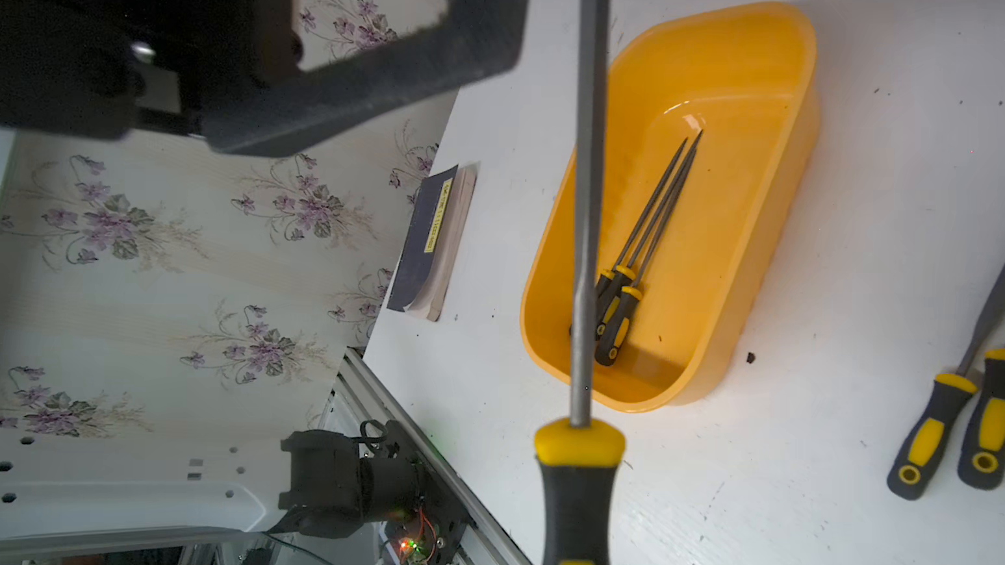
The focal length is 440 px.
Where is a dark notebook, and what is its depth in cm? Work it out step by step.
Location: (433, 192)
Edges: (402, 311), (440, 173)
Size in pixels = sqrt((440 - 402)^2 + (311 - 173)^2) = 143 px
Real size ≈ 17.6 cm
Distance from the camera = focal length * real size / size in pixels = 440 * 17.6 / 143 = 54.2 cm
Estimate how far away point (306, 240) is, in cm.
61.8
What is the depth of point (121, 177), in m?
0.482
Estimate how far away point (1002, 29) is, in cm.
23.1
